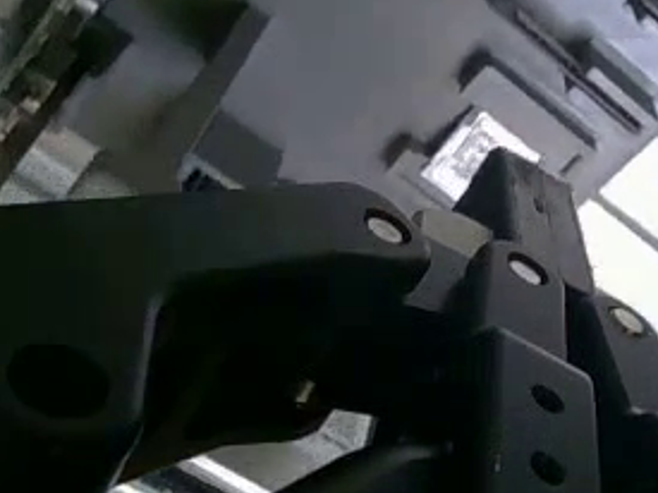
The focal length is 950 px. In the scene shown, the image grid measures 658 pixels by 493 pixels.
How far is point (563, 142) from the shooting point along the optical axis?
0.358m

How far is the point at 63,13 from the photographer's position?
288 mm

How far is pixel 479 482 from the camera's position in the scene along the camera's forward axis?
0.251 feet

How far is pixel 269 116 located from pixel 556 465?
1.018 feet

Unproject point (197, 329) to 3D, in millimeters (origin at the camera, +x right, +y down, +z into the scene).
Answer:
(-12, 8, 94)

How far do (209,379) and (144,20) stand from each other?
28.9cm

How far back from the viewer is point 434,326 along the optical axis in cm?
10.9

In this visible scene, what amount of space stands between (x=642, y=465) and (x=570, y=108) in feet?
0.918

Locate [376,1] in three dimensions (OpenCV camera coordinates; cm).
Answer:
(1.8, -9.0, 34.6)

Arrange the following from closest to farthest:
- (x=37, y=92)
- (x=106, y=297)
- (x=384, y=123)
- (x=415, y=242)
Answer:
(x=106, y=297)
(x=415, y=242)
(x=37, y=92)
(x=384, y=123)

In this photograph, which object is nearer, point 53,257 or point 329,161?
point 53,257

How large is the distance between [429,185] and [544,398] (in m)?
0.289

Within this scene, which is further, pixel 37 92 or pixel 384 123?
pixel 384 123

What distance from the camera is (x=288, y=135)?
38.4cm

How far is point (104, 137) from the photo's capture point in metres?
0.403

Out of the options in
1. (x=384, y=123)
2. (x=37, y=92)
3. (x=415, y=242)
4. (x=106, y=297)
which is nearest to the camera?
(x=106, y=297)

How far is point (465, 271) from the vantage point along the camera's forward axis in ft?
0.389

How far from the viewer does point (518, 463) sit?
79 millimetres

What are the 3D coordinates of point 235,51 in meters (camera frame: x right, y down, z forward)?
(-0.030, -0.066, 0.327)

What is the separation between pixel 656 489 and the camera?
0.289ft

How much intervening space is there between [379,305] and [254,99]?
28.0cm

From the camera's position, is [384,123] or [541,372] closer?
[541,372]
